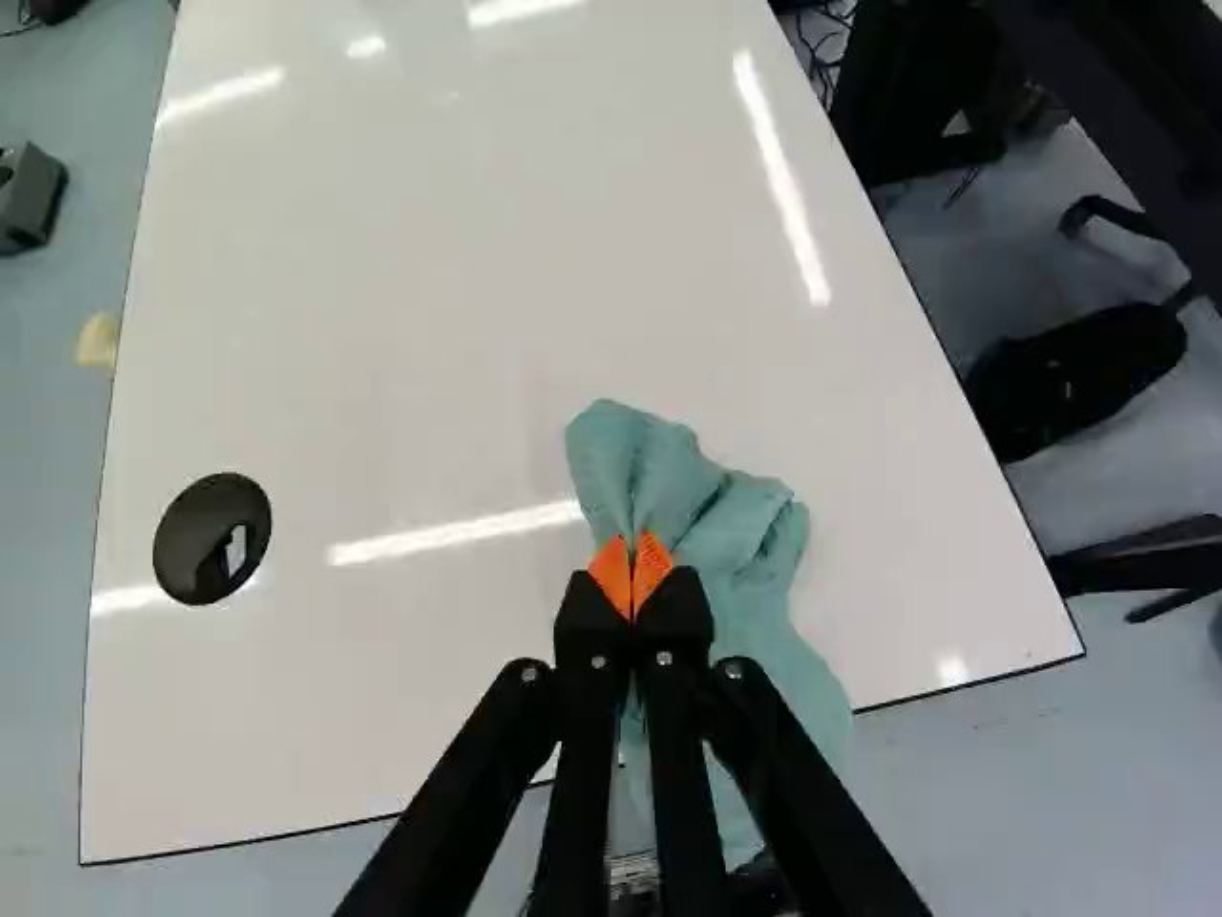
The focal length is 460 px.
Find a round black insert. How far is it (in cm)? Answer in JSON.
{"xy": [214, 533], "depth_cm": 28.3}
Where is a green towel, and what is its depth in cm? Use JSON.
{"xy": [749, 553], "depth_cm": 23.2}
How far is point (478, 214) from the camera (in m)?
0.347
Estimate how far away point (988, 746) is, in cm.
88.1
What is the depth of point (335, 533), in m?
0.280
